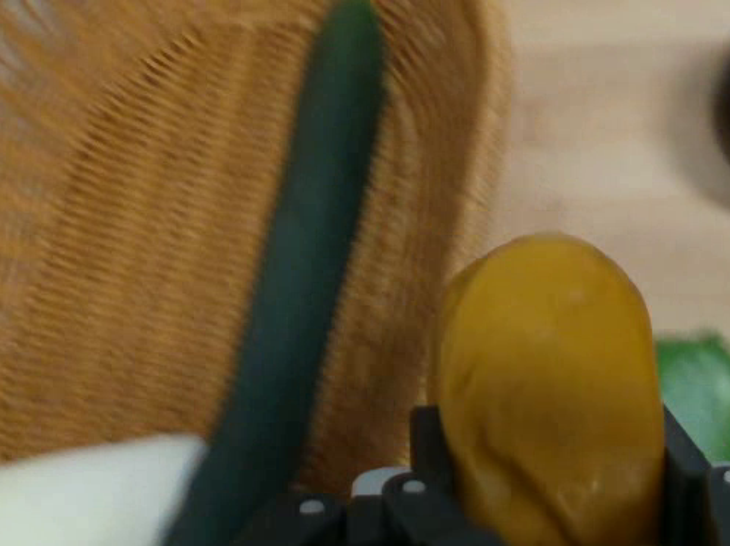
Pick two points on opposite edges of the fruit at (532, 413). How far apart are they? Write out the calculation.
Actual size ≈ 4.1 cm
Edges: (442, 427), (660, 394)
Size in the image = √((660 - 442)² + (427 - 394)²) = 220 px
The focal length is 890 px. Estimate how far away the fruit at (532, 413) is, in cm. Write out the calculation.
Depth = focal length × actual size / size in the image = 890 × 4.1 / 220 = 16.6 cm
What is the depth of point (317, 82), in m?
0.364
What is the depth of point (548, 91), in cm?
38.9
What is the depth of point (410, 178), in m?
0.384
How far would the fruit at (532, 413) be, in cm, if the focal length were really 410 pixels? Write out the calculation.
Depth = focal length × actual size / size in the image = 410 × 4.1 / 220 = 7.6 cm
